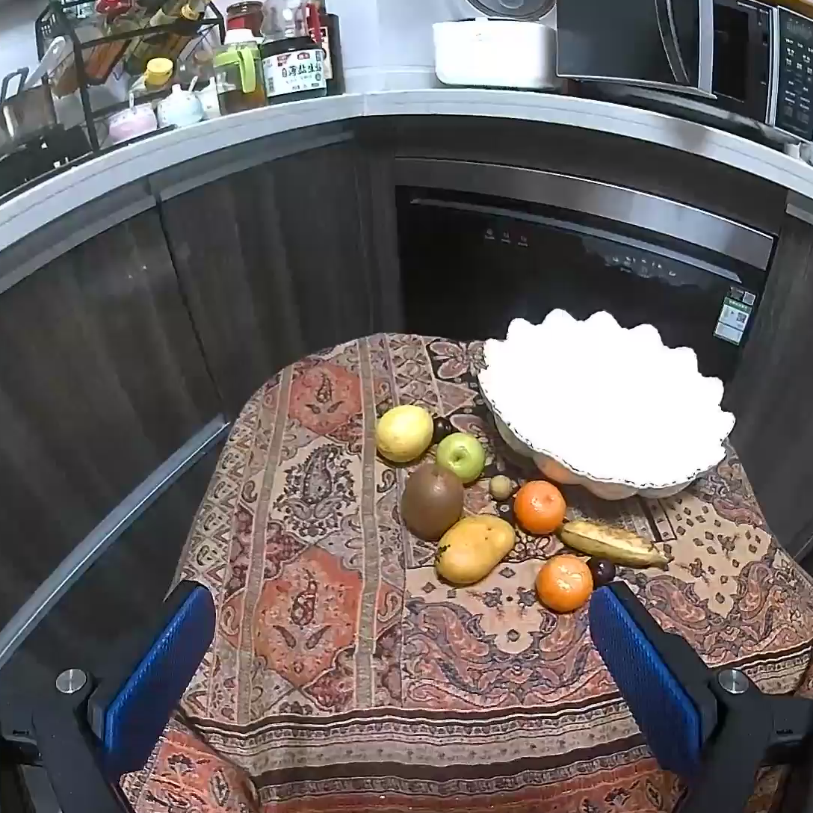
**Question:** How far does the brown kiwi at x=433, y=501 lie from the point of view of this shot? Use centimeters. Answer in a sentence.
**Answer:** Judging by eye, the brown kiwi at x=433, y=501 is 37.0 centimeters from the camera.

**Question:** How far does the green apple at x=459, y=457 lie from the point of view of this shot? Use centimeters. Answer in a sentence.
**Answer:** Judging by eye, the green apple at x=459, y=457 is 42.4 centimeters from the camera.

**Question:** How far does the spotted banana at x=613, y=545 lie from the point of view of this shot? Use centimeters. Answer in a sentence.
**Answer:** Judging by eye, the spotted banana at x=613, y=545 is 35.8 centimeters from the camera.

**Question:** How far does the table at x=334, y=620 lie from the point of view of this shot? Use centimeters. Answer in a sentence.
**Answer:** Judging by eye, the table at x=334, y=620 is 35.0 centimeters from the camera.

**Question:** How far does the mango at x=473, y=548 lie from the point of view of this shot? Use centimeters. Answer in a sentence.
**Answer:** Judging by eye, the mango at x=473, y=548 is 35.6 centimeters from the camera.

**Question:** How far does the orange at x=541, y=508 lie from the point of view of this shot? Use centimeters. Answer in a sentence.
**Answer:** Judging by eye, the orange at x=541, y=508 is 37.9 centimeters from the camera.

